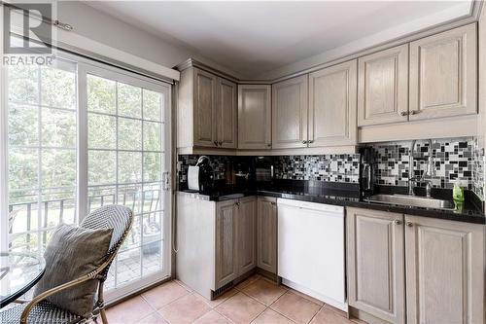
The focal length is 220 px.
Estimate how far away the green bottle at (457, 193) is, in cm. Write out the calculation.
Edge pixels: (457, 180), (459, 210)
Physical size ≈ 21.4 cm
Size in the image = sqrt((459 - 457)^2 + (210 - 180)^2) = 30 px
Distance from the camera = focal length * physical size / size in the image = 220 * 21.4 / 30 = 156.9 cm
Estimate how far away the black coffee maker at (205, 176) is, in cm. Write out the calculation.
Edge pixels: (203, 155), (207, 194)
Physical size ≈ 38.4 cm
Size in the image = sqrt((207 - 203)^2 + (194 - 155)^2) = 39 px
Distance from the camera = focal length * physical size / size in the image = 220 * 38.4 / 39 = 216.6 cm
